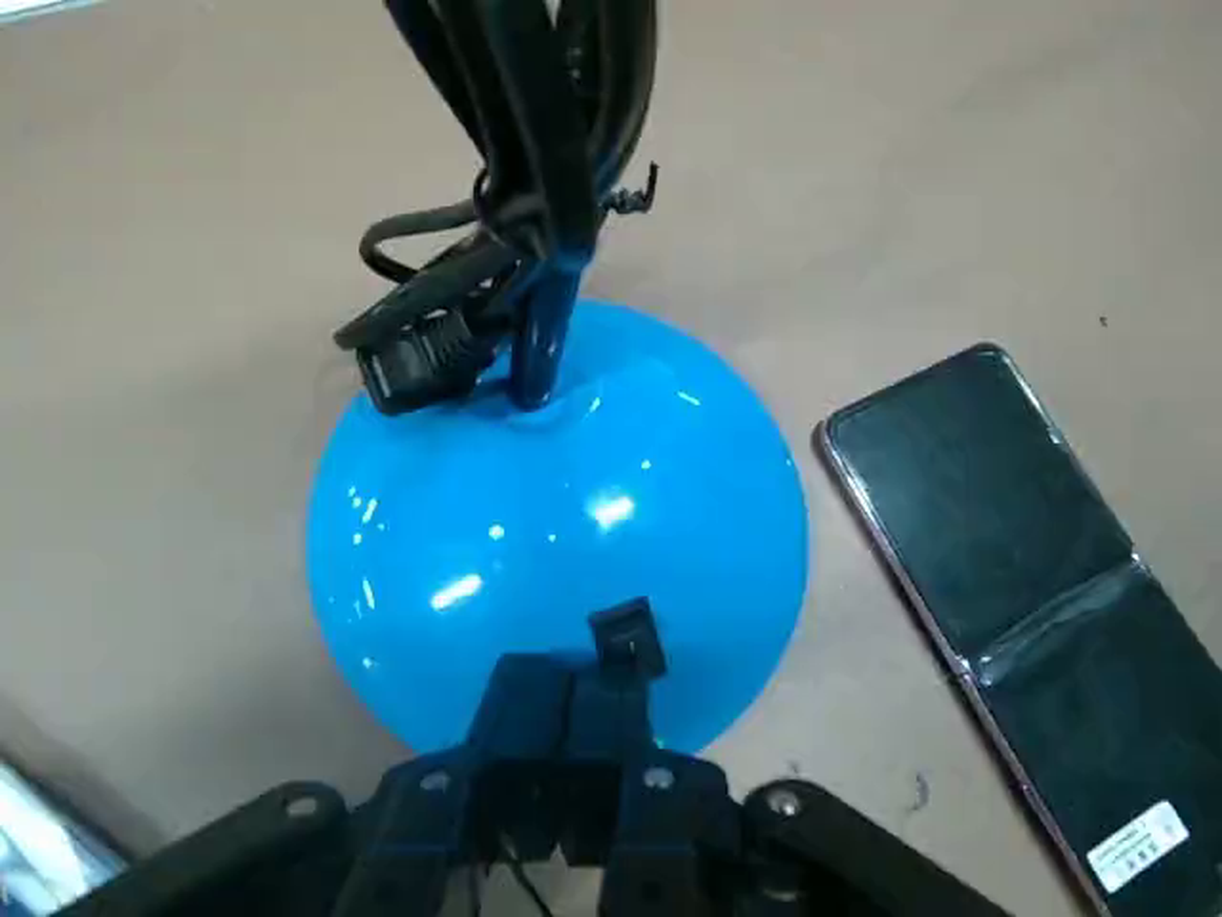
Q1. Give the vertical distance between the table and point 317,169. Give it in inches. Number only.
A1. 0.0

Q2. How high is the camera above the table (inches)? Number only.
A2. 8.3

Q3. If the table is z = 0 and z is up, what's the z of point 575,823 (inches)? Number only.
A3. 3.6

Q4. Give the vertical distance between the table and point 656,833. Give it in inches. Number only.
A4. 4.7

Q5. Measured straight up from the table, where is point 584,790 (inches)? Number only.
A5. 3.8

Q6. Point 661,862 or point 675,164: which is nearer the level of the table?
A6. point 675,164

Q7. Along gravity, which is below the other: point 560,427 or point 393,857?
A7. point 560,427

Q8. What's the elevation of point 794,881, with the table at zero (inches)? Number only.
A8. 4.6

